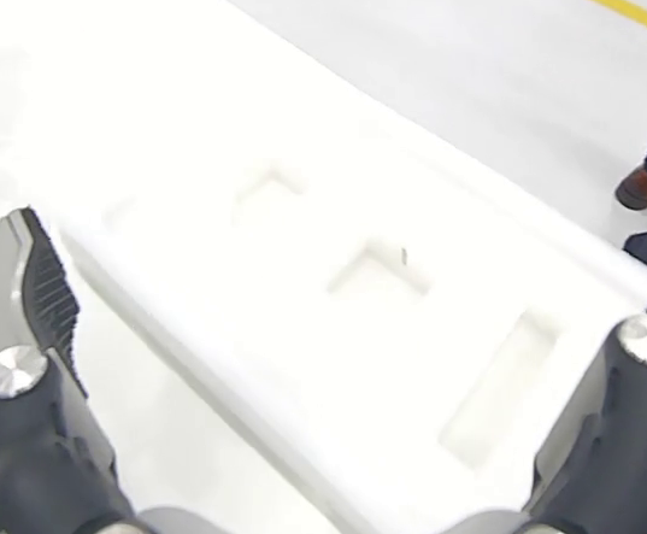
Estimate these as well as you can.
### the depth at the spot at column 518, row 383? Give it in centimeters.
29.6 centimeters

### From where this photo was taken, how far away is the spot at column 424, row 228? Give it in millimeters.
345 millimeters

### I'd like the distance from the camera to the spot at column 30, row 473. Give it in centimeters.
7.6 centimeters

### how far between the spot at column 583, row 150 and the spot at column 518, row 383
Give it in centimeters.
119.5 centimeters

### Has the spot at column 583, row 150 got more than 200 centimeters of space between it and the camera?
No

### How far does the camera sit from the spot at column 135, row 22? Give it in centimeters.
48.1 centimeters

